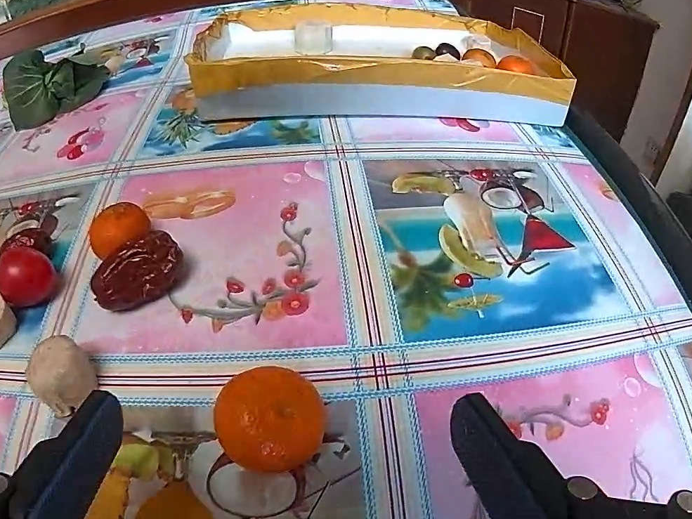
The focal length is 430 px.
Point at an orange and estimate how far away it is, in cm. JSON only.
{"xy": [270, 414], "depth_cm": 12.6}
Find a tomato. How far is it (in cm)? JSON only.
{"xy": [24, 272], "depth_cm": 18.0}
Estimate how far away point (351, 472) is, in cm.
13.6
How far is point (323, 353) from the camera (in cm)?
16.9
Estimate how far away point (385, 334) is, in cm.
17.2
